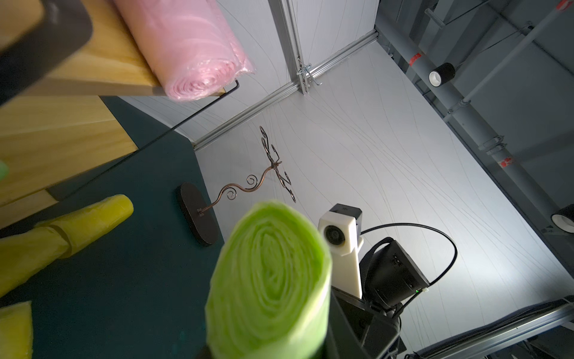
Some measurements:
Can you tell how far pixel (x=446, y=134) is from the camera? Tell me briefly.
=> Maybe 721 millimeters.
Can you tell how far pixel (x=165, y=279) is from the camera? Tell me briefly.
=> Maybe 466 millimeters.
Can you tell how far pixel (x=77, y=252) is from the camera? Tell me briefly.
=> Maybe 335 millimeters.
Can you tell how far pixel (x=263, y=158) is from the camera? Tell me briefly.
=> Maybe 885 millimeters.
Can you tell how far pixel (x=94, y=348) is from the camera? Tell me briefly.
=> Maybe 300 millimeters.
Can you tell how far pixel (x=160, y=234) is from the camera? Tell me briefly.
=> Maybe 511 millimeters.
What distance separates pixel (x=130, y=230) from the camera? Tell me briefly.
=> About 444 millimeters.
